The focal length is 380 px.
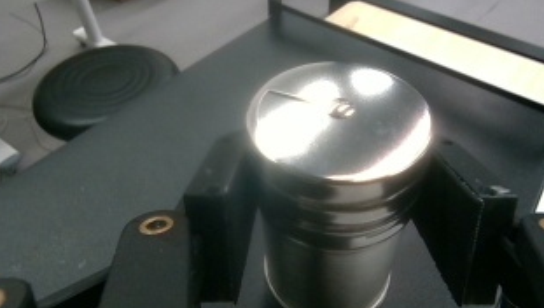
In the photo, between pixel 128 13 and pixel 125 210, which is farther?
pixel 128 13

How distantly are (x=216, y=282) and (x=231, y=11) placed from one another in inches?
78.34

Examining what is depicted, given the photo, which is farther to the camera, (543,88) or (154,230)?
(543,88)

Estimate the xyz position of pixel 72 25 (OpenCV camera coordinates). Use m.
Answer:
(-0.966, -0.625, 1.889)

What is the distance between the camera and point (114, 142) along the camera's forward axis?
19.3cm

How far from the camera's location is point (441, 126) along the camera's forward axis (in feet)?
0.644

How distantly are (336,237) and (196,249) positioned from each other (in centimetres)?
2.6

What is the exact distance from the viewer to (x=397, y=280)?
142 mm

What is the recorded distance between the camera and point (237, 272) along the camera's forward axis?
0.079m

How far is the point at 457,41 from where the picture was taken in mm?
539

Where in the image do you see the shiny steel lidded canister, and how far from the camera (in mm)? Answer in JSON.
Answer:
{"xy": [336, 191], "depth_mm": 62}

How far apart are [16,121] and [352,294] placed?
1662mm

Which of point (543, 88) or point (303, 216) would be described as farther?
point (543, 88)

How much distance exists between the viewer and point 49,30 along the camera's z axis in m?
1.859

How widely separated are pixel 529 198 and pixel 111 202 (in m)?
0.188

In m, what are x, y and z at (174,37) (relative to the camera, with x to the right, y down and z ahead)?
(-0.445, -0.532, 1.756)

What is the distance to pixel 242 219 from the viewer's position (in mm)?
82

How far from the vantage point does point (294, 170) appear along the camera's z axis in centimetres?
6.2
